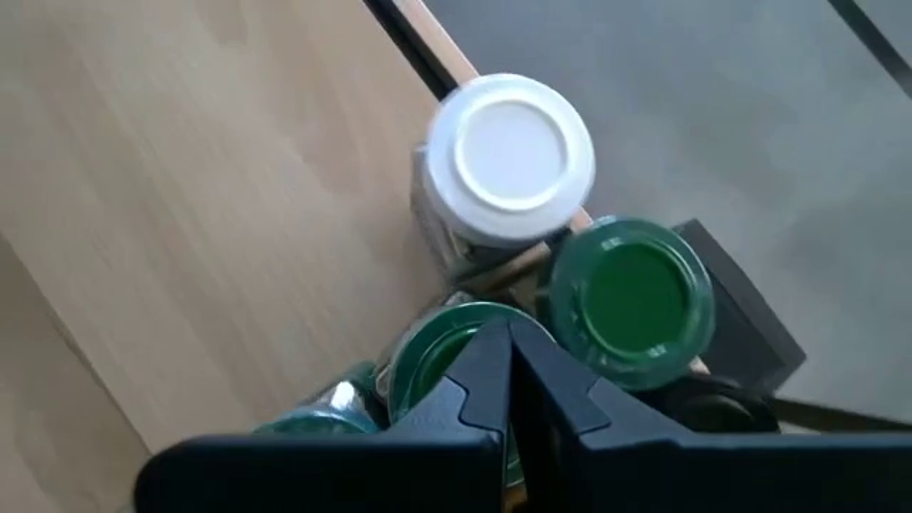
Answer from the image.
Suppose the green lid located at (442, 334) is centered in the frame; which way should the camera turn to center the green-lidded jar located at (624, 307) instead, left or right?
Right.

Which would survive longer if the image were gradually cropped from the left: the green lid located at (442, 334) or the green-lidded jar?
The green-lidded jar.

